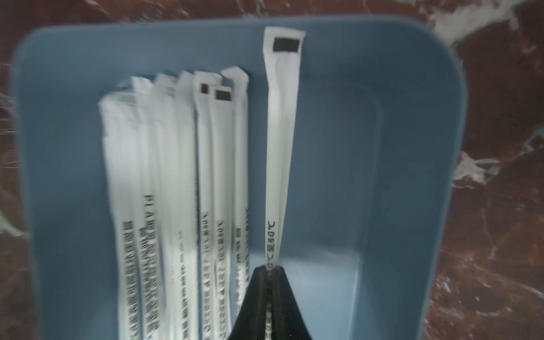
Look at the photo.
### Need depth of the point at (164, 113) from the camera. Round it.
~11 centimeters.

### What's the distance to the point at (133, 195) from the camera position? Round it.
~12 centimeters.

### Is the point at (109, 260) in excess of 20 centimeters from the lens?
No.

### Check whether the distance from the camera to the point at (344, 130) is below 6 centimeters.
No.

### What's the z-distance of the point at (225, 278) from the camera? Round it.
~12 centimeters.

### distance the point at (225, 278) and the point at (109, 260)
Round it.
~9 centimeters.

